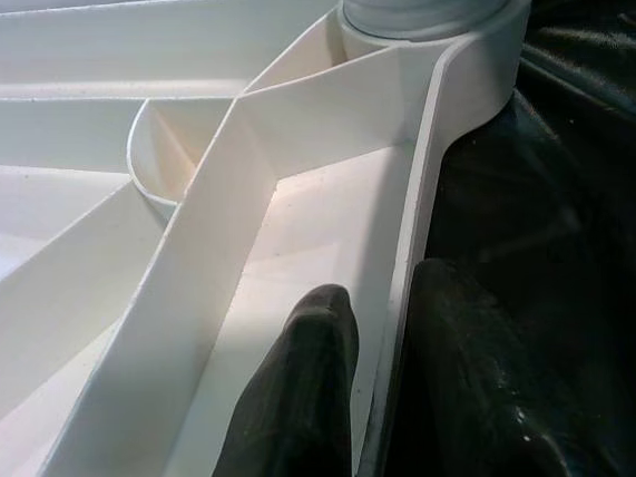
From the camera's point of view, is the surface at x=594, y=317 or the surface at x=296, y=425 farther away? In terms of distance to the camera, between the surface at x=296, y=425 and the surface at x=594, y=317 the larger belongs to the surface at x=594, y=317.
which one closer to camera, the surface at x=573, y=341 or the surface at x=271, y=295? Looking at the surface at x=573, y=341 and the surface at x=271, y=295, the camera sits closer to the surface at x=573, y=341.
Please tell me the depth of the surface at x=387, y=360 as seen from the camera. (in millimeters) No need to be exact. The depth of the surface at x=387, y=360 is 82 mm.
From the camera's viewpoint, is the surface at x=584, y=297 closer in than the surface at x=6, y=330? Answer yes or no. yes
What's the straight distance from the surface at x=594, y=317 over to the surface at x=387, y=360 (millimeters)? No need to be exact. Measured point to point, the surface at x=594, y=317 and the surface at x=387, y=360 are 56 mm apart.
